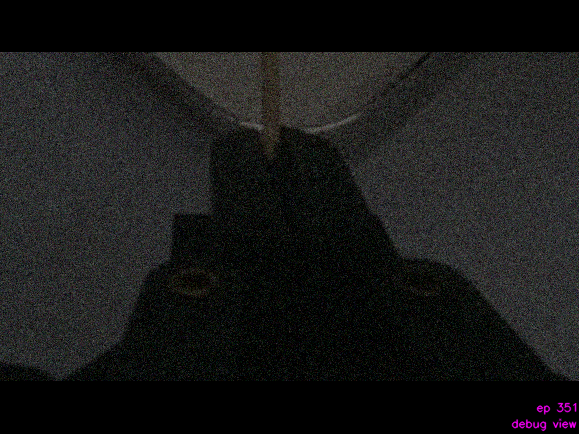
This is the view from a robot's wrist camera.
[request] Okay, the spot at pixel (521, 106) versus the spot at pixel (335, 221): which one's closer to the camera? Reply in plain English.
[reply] The nearer to the camera, of the spot at pixel (521, 106) and the spot at pixel (335, 221), is the spot at pixel (335, 221).
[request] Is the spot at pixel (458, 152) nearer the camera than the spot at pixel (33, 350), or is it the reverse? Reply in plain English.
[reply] Of the spot at pixel (458, 152) and the spot at pixel (33, 350), nearest the camera position is the spot at pixel (33, 350).
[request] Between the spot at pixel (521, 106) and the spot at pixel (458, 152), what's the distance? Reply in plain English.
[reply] Measured point to point, the spot at pixel (521, 106) and the spot at pixel (458, 152) are 1.2 inches apart.
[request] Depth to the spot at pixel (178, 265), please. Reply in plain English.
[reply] From where the picture was taken, the spot at pixel (178, 265) is about 2.9 inches away.
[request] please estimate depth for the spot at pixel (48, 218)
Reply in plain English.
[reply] The spot at pixel (48, 218) has a depth from the camera of 5.9 inches.
